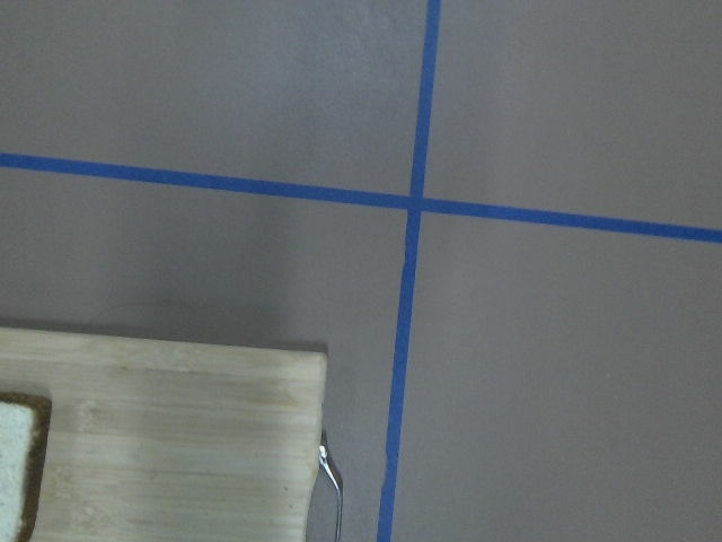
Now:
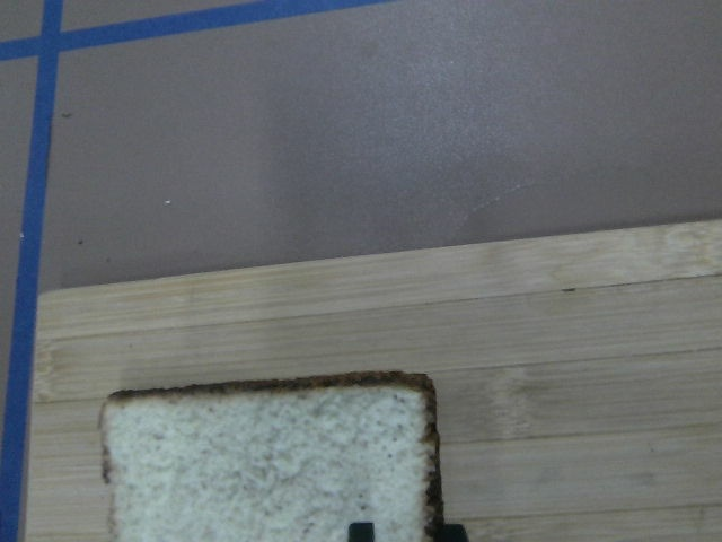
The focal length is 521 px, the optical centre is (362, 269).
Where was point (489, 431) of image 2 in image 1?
[72, 427]
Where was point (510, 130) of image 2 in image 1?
[131, 271]
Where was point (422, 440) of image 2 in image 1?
[30, 431]
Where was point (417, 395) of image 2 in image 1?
[31, 410]
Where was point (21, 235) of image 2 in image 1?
out of view
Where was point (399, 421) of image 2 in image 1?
[22, 421]
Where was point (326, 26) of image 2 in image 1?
[44, 182]
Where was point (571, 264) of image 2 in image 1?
[128, 356]
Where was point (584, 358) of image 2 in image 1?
[123, 401]
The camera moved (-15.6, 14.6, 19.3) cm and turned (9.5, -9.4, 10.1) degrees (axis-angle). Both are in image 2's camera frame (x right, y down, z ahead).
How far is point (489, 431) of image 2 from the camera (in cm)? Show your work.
In image 1: (72, 427)
Lens distortion: small
Corrected for the turn = (72, 427) rotated by (-9.5, 9.4, -10.1) degrees = (198, 554)
Shift in x = 198 - 489 = -291 px
Pixels from centre = 198 - 362 = -164 px
Depth = (focal length × move right - pixels from centre × move ahead) / shift = (521 × (-15.6) - (-164) × 19.3) / (-291) = (-8127.6 - (-3165.2)) / (-291) = -4962.4 / (-291) = 17.1 cm
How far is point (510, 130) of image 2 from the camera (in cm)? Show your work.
In image 1: (131, 271)
Lens distortion: small
Corrected for the turn = (131, 271) rotated by (-9.5, 9.4, -10.1) degrees = (235, 387)
Shift in x = 235 - 510 = -275 px
Pixels from centre = 235 - 362 = -127 px
Depth = (focal length × move right - pixels from centre × move ahead) / shift = (521 × (-15.6) - (-127) × 19.3) / (-275) = (-8127.6 - (-2451.1)) / (-275) = -5676.5 / (-275) = 20.6 cm
